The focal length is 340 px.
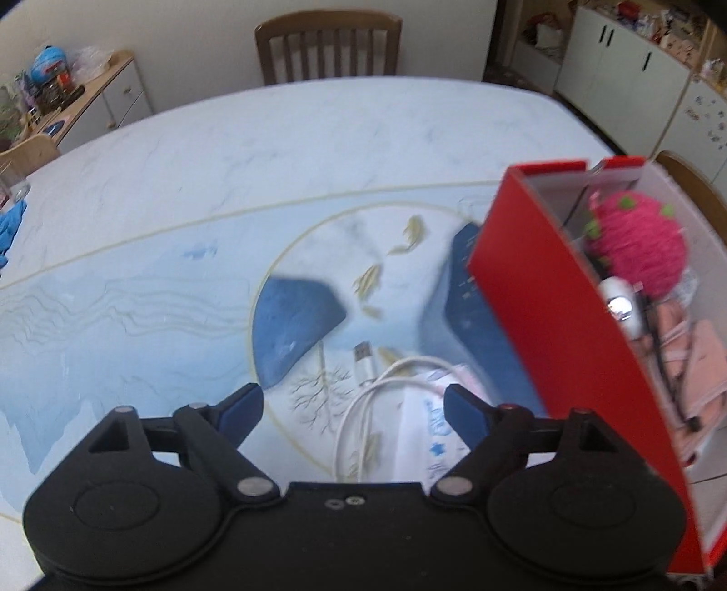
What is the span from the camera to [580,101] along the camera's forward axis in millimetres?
1528

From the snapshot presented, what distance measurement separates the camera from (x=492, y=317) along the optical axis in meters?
0.24

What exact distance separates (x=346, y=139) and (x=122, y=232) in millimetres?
266

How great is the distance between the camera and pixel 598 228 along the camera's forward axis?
21.3cm

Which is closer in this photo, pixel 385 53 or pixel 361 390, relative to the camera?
pixel 361 390

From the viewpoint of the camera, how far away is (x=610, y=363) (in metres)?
0.14

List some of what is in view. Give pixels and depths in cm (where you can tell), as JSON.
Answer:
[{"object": "white USB cable", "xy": [365, 370]}, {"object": "worktop", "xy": [226, 150], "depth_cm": 34.5}]

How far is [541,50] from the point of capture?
5.115 ft

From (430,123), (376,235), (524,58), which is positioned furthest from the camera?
(524,58)

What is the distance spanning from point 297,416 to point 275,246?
0.465ft

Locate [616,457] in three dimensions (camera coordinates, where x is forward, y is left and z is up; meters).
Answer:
(0.060, -0.063, -0.034)

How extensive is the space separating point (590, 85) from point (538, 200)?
229.6 cm

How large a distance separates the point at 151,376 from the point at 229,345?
66 mm

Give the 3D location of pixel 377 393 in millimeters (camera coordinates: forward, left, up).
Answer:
(218, -13, -49)

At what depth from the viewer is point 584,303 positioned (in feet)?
0.48

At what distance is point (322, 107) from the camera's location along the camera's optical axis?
0.39 meters

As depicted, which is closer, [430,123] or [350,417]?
[350,417]

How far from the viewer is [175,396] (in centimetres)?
21.2
